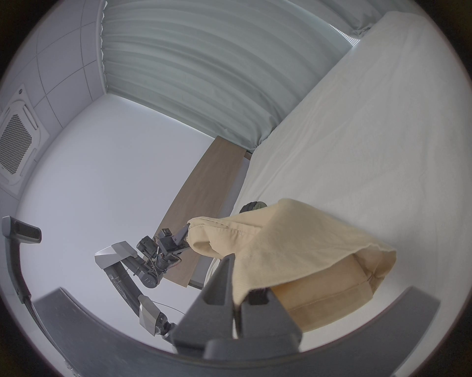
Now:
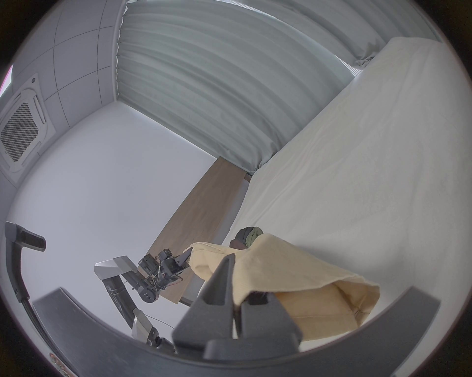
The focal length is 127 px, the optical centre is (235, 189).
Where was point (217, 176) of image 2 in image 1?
[216, 156]
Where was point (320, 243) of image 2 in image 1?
[329, 208]
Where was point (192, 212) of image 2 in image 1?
[194, 193]
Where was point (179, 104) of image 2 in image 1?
[171, 86]
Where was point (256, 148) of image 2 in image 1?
[255, 124]
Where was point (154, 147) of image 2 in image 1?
[150, 134]
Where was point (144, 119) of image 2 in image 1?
[136, 107]
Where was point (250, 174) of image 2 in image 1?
[250, 152]
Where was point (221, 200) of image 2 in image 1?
[222, 179]
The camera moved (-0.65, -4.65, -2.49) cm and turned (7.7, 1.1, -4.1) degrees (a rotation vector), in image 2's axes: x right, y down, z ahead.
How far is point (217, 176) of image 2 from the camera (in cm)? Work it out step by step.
Same point in image 1: (216, 156)
Lens distortion: small
Without the rotation = (216, 156) rotated by (-7.7, -1.1, 4.1) degrees = (216, 172)
Shift in y = 172 - 176 = -4 px, too small to triangulate
Depth: about 137.9 cm
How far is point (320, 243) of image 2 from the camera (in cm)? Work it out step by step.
Same point in image 1: (329, 208)
Lens distortion: too large to triangulate
Depth: about 29.7 cm
